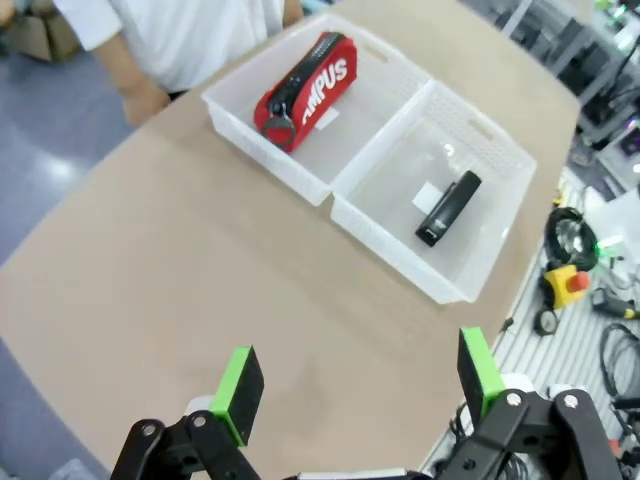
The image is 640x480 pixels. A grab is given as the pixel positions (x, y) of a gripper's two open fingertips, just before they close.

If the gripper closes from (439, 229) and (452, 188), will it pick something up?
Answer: No

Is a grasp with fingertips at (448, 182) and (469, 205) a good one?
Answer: Yes

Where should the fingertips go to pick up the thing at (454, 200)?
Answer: [[432, 196], [460, 220]]

